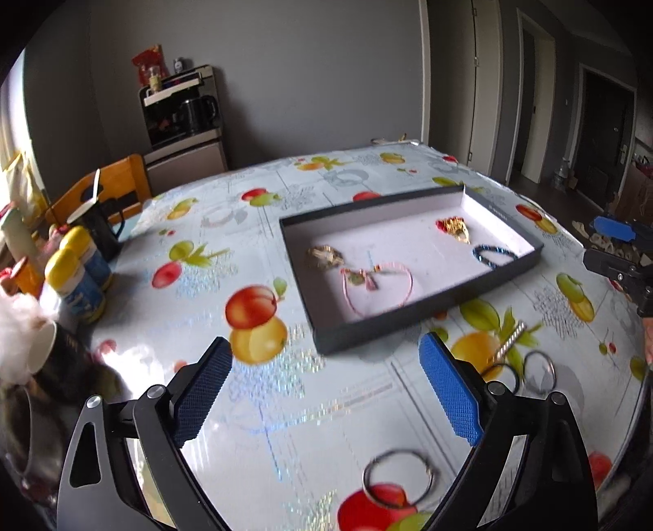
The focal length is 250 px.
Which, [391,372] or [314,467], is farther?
[391,372]

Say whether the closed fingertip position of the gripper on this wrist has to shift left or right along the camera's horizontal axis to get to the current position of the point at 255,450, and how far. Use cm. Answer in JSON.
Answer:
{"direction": "left", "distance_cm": 5.4}

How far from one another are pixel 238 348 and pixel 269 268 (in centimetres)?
10.9

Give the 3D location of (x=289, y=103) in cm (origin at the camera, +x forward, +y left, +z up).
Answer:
(114.5, 20.7, 91.3)

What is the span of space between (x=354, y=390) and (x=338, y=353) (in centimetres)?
3.7

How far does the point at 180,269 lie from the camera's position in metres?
0.309

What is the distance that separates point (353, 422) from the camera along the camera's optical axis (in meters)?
0.163

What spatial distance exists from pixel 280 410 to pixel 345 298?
0.410 ft

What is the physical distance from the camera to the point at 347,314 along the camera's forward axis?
0.236 metres

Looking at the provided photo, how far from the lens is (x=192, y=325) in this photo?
23.9 cm

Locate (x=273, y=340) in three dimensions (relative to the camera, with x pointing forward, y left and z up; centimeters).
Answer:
(22.3, 4.9, -6.5)

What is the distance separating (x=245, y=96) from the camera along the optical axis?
3.427 feet

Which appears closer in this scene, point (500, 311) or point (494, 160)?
point (500, 311)

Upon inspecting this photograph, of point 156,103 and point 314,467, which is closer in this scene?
point 314,467

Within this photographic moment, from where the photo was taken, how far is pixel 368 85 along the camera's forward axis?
1.194 metres

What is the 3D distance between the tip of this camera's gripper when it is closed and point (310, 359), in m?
0.088

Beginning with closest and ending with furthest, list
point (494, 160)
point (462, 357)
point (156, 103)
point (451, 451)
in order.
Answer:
point (451, 451) → point (462, 357) → point (156, 103) → point (494, 160)

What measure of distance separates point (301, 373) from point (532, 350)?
0.226m

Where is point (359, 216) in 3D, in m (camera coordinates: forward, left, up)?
(0.329, -0.044, 0.072)

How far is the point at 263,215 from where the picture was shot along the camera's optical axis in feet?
1.275

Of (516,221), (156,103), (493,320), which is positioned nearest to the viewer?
(493,320)

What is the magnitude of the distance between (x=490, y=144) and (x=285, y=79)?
1883 mm

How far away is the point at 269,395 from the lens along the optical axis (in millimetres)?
183

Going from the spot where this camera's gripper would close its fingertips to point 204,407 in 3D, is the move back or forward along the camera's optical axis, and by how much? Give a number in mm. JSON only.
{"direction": "back", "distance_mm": 53}

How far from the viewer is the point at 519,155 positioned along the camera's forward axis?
2.254m

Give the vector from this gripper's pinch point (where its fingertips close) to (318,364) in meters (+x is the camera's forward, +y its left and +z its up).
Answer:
(0.073, 0.007, -0.045)

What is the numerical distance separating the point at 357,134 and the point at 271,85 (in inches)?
23.78
